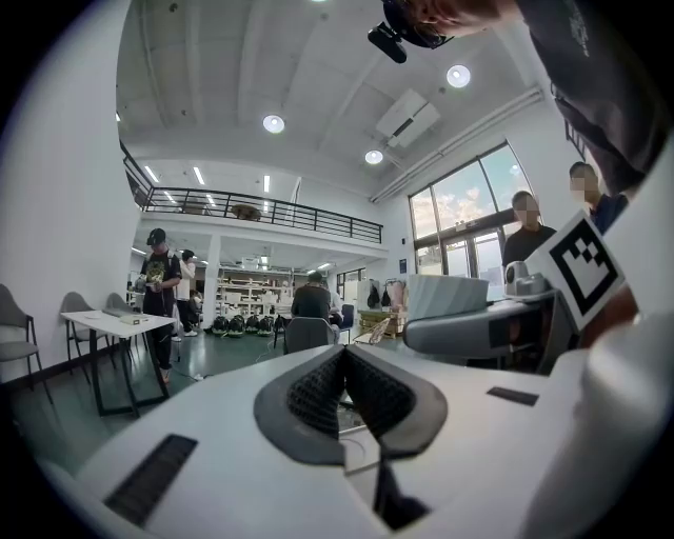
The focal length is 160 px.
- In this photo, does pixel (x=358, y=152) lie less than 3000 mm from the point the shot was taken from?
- Nope.
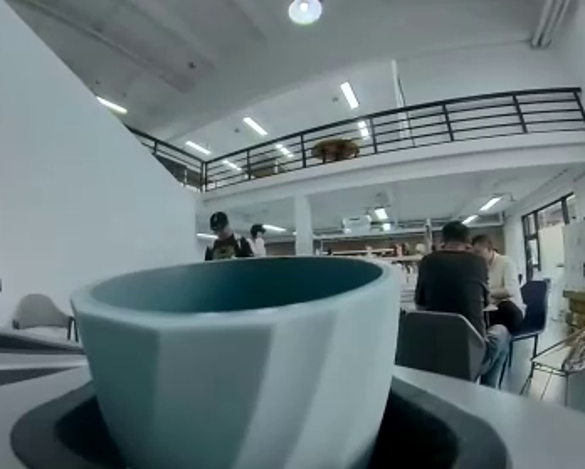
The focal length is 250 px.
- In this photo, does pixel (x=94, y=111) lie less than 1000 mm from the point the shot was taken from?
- Nope.
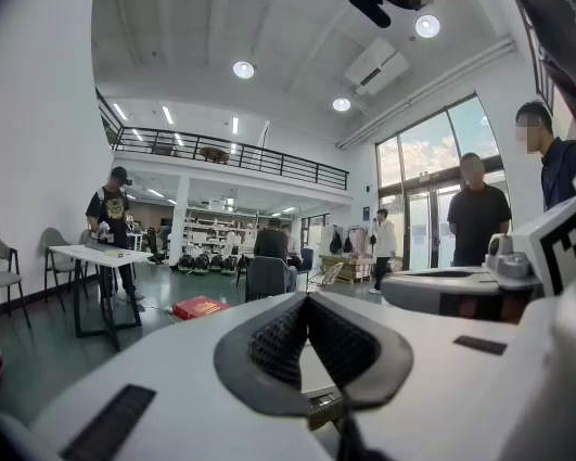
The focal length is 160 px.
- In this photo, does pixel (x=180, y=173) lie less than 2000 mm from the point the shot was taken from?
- Nope.
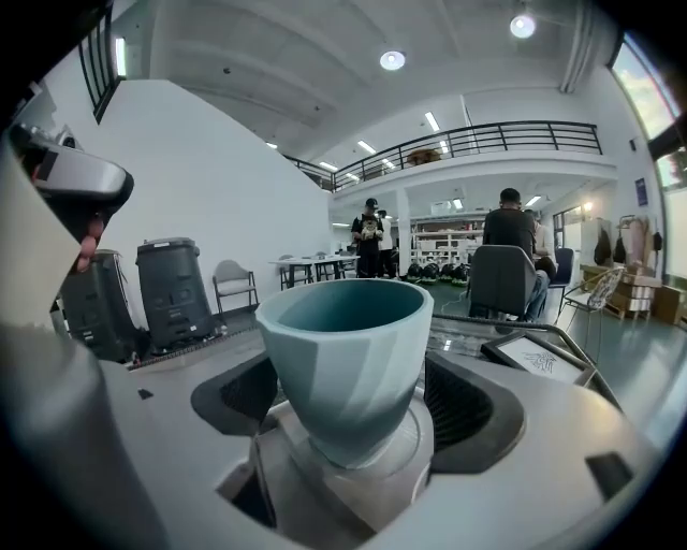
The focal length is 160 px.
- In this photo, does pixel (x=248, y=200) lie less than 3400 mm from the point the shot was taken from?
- Yep.
